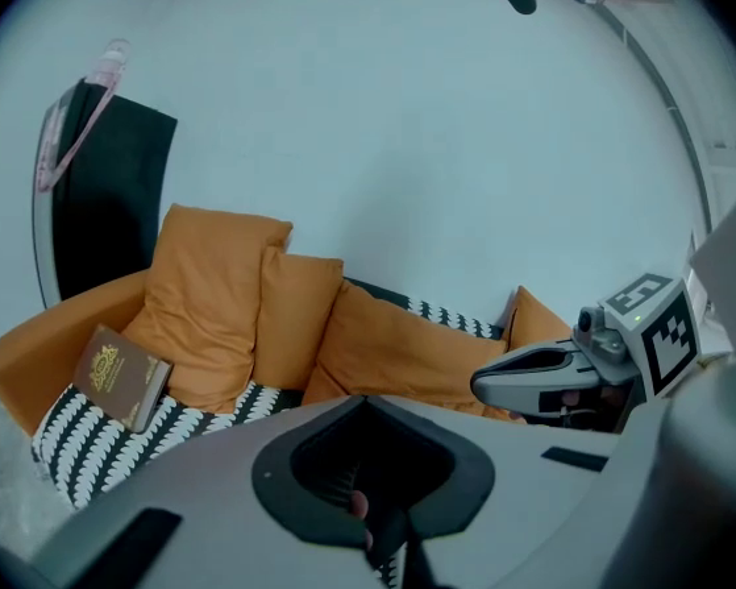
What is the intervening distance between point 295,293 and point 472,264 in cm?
50.8

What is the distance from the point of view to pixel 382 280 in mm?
581

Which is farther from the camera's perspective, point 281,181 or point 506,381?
point 281,181

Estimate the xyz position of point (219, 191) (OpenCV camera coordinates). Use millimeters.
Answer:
(-449, -318, 479)

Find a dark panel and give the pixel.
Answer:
(108, 207)

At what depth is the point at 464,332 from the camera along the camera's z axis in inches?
20.21

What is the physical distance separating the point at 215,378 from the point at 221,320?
5.08 inches

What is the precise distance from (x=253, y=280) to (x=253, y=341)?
14.6 centimetres

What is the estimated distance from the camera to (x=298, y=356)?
0.434 m

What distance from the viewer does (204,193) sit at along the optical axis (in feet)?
1.559

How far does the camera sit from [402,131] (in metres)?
0.452

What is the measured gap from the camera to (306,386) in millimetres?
460

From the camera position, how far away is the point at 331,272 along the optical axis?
1.472 feet

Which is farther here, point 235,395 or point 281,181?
point 281,181

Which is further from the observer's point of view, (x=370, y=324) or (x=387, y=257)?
(x=387, y=257)

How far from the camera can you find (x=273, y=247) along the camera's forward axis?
433 mm

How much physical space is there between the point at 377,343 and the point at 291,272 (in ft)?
0.810

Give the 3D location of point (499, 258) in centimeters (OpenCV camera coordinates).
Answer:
(41.7, -11.4, 56.6)
